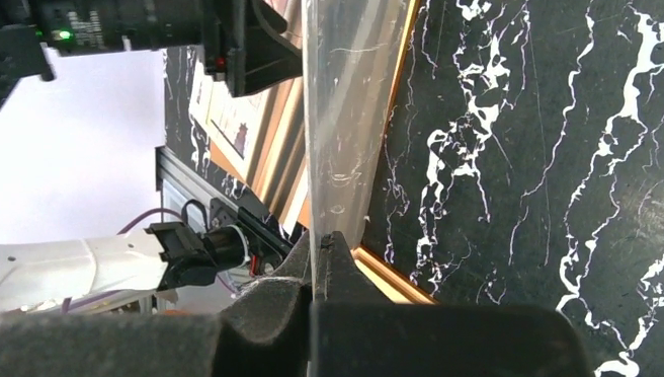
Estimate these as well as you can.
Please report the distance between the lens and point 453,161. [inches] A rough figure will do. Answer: 15 in
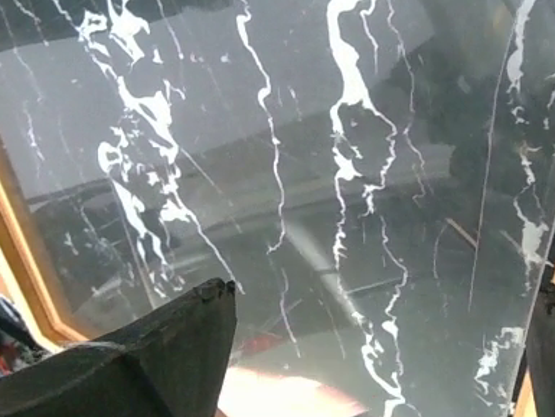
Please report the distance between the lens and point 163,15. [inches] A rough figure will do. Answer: 9 in
